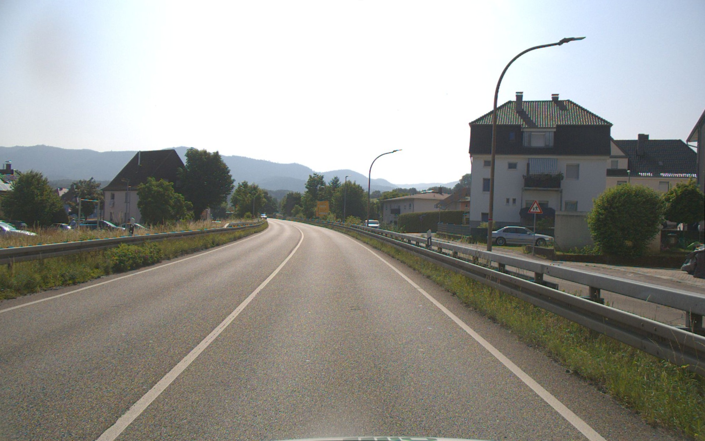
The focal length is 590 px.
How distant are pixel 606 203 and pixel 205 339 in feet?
98.1

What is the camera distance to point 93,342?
7.34m

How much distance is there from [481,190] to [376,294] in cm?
4587

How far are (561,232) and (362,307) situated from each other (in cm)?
2979

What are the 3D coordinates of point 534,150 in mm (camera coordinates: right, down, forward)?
(16249, -5807, 54703)

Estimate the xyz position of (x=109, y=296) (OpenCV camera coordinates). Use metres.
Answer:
(-4.97, 1.50, 11.86)

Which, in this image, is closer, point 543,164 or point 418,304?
point 418,304

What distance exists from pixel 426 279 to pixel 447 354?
8361 millimetres

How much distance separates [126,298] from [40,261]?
3098 mm

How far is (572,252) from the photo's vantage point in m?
33.0

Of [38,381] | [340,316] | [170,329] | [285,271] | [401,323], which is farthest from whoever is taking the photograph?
[285,271]

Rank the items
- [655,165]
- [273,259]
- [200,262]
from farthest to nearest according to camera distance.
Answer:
[655,165]
[273,259]
[200,262]

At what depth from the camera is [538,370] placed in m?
6.14

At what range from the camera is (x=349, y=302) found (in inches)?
436

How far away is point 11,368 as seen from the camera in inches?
241

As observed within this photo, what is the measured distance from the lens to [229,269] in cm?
1769

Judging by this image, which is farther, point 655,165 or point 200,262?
point 655,165

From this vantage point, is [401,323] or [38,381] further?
[401,323]

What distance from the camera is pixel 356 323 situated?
29.0ft

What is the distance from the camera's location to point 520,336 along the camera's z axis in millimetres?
7808

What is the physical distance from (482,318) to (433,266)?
7.28m

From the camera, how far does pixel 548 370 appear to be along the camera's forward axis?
20.1 feet

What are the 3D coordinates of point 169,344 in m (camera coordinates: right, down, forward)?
(-2.33, 1.51, 7.32)
